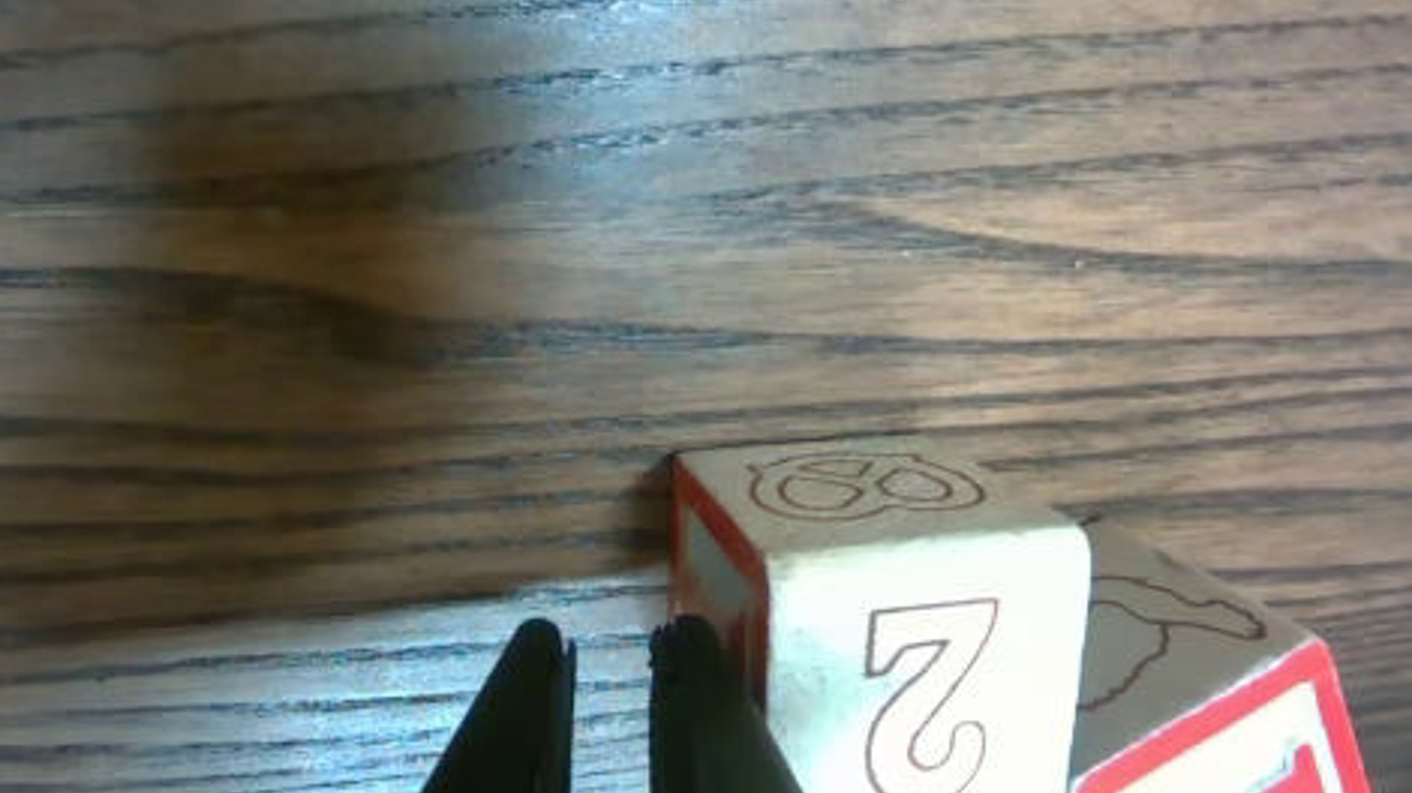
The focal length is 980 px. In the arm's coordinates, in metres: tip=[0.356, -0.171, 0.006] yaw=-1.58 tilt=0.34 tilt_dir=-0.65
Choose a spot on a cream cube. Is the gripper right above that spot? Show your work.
Cream cube: at (884, 581)
Going straight down, the gripper lands at: (563, 607)
Offset right in the image ≈ 0.022 m
Offset up in the image ≈ 0.015 m
Image right, in the arm's axes = (cos(yaw), sin(yaw)) = (cos(-1.58), sin(-1.58)) = (-0.009, -1.000)
Image up, in the arm's axes = (-sin(yaw), cos(yaw)) = (1.000, -0.009)
Move = offset right · image right + offset up · image up = 0.022 · (-0.009, -1.000) + 0.015 · (1.000, -0.009) = (0.015, -0.022) m
Goal = tip + move = (0.356, -0.171) + (0.015, -0.022) = (0.371, -0.193) m
Distance to move = √(0.015² + (-0.022)²) = 0.027 m
Lined up (within 0.02 m)? 0.027 ≥ 0.02, so no
